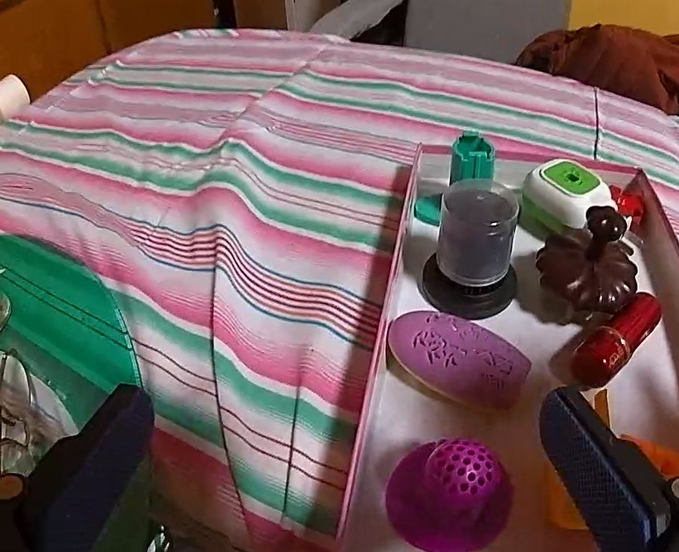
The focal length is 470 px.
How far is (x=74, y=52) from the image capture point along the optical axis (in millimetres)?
696

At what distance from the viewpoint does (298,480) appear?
7.95 inches

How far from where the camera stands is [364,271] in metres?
0.292

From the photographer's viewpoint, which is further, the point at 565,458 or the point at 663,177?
the point at 663,177

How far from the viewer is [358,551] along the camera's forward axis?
0.176m

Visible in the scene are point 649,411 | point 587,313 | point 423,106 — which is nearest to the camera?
point 649,411

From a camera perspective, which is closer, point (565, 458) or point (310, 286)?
point (565, 458)

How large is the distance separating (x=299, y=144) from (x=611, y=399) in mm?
324

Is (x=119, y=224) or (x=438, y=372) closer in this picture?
(x=438, y=372)

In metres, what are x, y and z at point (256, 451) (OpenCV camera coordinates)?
(-0.040, 0.086, 0.213)

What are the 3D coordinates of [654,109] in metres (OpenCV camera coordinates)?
(0.376, -0.193, 0.434)

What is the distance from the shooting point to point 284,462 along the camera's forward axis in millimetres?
209

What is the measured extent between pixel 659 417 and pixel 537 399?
0.246ft

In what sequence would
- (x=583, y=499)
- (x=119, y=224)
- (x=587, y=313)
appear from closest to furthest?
(x=583, y=499)
(x=587, y=313)
(x=119, y=224)

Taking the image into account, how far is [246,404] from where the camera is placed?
23.0cm

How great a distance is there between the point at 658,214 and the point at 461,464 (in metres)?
0.243

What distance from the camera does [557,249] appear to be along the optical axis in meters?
0.246

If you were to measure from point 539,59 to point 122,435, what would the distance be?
0.844 m

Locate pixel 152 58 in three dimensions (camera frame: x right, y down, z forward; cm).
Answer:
(-28.6, -32.6, 60.8)

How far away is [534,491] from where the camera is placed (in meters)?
0.187

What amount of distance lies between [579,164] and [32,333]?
0.400m

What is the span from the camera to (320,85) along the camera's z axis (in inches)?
19.05

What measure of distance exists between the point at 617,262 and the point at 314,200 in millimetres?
219
